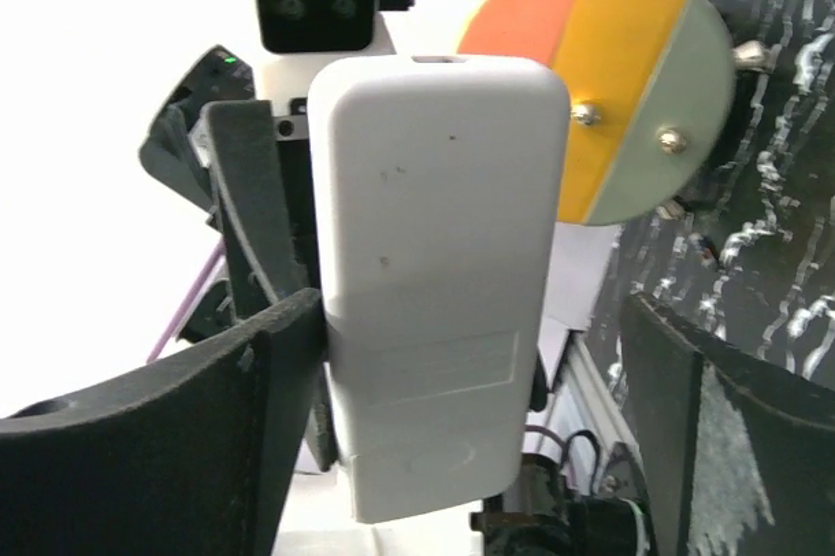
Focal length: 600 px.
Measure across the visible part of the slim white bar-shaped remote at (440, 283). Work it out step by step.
Physical size ~ 5.2 cm
Edge pixels: (323, 293), (545, 275)
Size in the image = sqrt((545 - 323)**2 + (293 - 275)**2) = 223 px
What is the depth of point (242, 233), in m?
0.185
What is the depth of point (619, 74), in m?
0.465
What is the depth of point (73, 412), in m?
0.072
